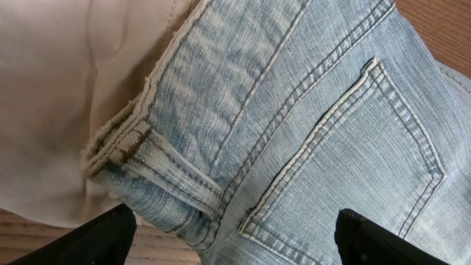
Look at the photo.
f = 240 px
Input: Which way should you move, and how far in each direction, so you point directly at the beige shorts at [44, 87]?
1. right 3 in / down 2 in
2. left 3 in / down 2 in
3. right 3 in / up 2 in
4. left 3 in / up 2 in
Output: 4
